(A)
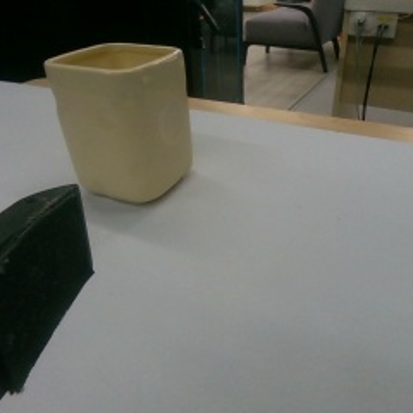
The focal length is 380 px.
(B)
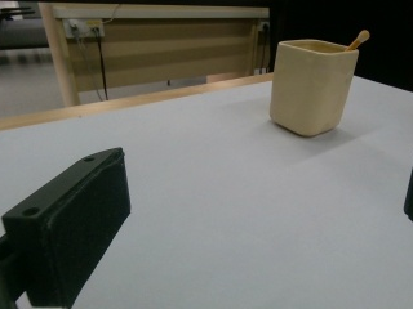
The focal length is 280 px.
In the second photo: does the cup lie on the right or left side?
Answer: right
